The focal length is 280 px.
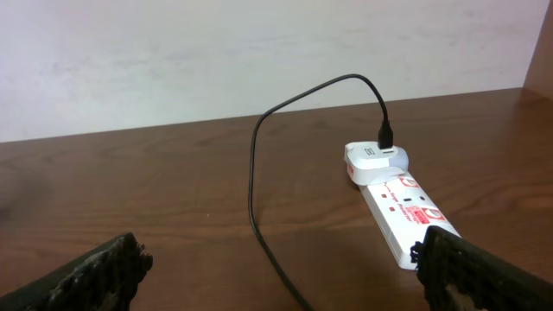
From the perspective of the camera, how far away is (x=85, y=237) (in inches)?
13.60

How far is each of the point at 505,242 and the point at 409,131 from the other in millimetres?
243

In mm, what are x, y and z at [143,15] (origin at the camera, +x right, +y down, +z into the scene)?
(-238, -254, 508)

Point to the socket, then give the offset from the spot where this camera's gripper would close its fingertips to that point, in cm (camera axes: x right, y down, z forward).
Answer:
[402, 203], offset (13.9, 1.8, 20.7)

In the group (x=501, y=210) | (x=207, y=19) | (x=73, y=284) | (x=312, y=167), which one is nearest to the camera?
(x=73, y=284)

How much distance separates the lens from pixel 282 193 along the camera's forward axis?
1.236 ft

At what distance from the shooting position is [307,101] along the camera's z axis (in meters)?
0.610

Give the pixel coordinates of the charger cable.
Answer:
(251,173)

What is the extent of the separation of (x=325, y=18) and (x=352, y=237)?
409 millimetres

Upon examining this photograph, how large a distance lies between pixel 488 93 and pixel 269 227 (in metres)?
0.574

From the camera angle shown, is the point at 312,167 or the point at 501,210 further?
the point at 312,167

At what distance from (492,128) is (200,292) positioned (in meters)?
0.519

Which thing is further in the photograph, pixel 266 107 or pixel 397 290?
pixel 266 107

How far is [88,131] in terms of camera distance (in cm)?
61.7

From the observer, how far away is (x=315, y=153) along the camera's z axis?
45.3cm

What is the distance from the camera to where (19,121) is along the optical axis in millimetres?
597

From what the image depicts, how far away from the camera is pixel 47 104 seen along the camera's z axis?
0.581m

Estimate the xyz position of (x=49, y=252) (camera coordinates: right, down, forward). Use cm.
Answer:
(-26.6, 11.7, 32.9)

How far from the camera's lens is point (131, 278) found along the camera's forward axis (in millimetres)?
88
